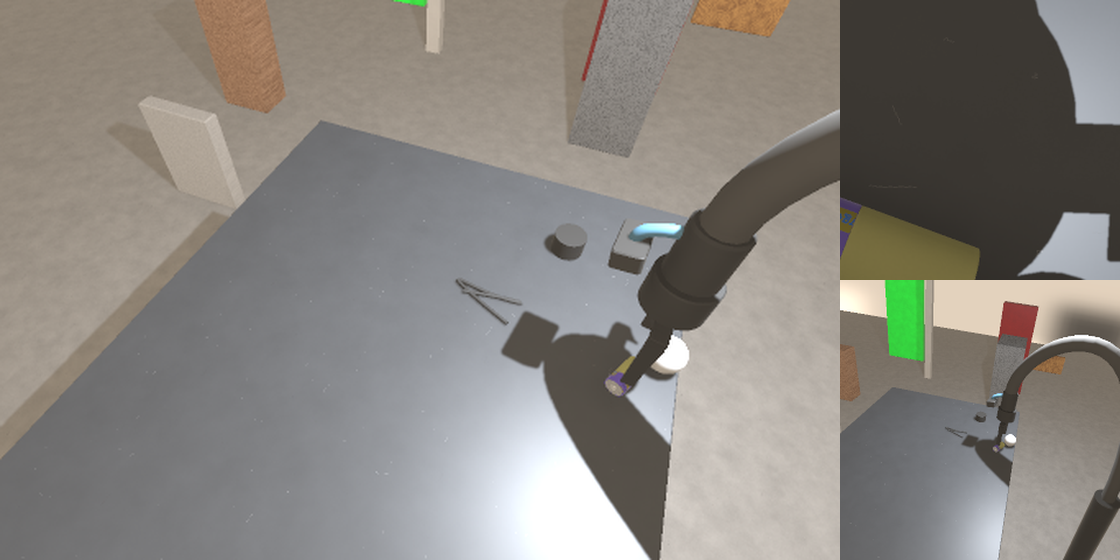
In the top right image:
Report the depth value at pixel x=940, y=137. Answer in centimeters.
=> 18.6 centimeters.
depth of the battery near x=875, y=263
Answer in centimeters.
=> 16.5 centimeters.
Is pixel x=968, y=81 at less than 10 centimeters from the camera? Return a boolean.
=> False
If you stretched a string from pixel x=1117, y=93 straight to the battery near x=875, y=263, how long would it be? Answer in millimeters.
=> 79 millimeters.
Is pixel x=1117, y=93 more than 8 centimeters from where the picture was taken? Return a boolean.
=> True
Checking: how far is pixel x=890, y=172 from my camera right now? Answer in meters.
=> 0.187 meters.
